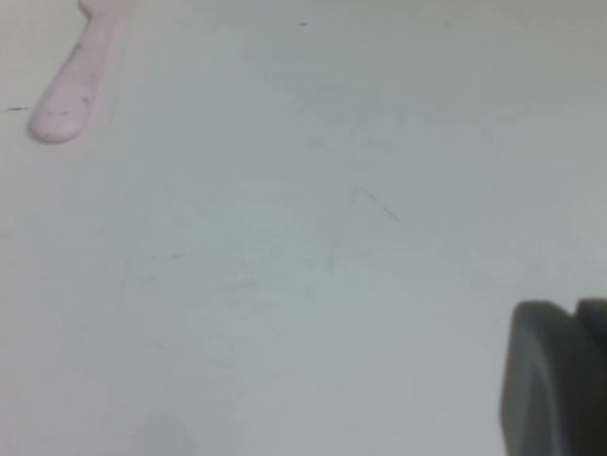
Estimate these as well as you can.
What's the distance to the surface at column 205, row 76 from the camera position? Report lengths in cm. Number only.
34.8
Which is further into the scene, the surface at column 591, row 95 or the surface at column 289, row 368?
surface at column 591, row 95
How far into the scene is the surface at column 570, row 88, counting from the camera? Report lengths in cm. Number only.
35.9
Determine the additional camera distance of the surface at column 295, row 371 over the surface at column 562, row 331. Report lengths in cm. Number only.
14.4
